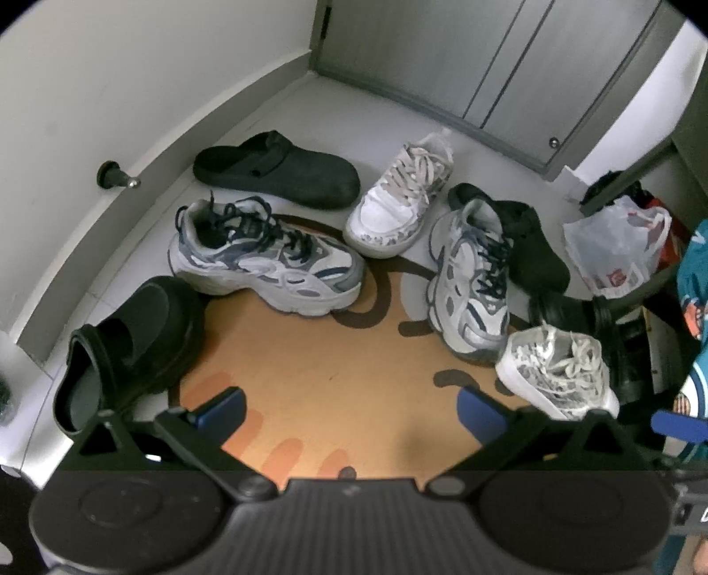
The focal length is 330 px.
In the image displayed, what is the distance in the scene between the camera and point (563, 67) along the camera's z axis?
488mm

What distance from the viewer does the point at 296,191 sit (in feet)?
1.603

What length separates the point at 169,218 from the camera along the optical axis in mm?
458

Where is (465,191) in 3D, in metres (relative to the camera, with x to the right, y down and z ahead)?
(0.211, -0.219, 0.575)

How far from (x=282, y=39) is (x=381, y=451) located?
2.748 ft

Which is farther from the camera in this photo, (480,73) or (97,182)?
(480,73)

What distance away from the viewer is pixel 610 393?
426 mm

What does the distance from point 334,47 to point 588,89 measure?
2.177ft

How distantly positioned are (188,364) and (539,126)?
912 mm

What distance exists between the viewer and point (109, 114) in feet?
0.926

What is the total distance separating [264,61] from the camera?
551mm

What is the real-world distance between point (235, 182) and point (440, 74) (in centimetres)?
58.8

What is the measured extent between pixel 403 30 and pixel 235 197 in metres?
0.593

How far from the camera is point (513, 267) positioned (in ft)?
1.753

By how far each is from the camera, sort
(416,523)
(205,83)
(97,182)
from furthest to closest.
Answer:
(205,83), (97,182), (416,523)

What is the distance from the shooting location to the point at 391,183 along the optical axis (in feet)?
1.580

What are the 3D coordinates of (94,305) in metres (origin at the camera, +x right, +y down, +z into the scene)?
(-0.384, -0.001, 0.369)

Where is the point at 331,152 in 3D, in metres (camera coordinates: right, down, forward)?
(-0.046, -0.303, 0.598)

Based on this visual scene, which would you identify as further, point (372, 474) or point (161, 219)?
point (161, 219)

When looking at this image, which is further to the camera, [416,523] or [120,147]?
[120,147]

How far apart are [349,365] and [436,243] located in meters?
0.258

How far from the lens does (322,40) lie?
66.6 centimetres

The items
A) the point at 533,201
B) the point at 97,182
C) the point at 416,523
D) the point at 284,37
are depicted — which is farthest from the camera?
the point at 533,201
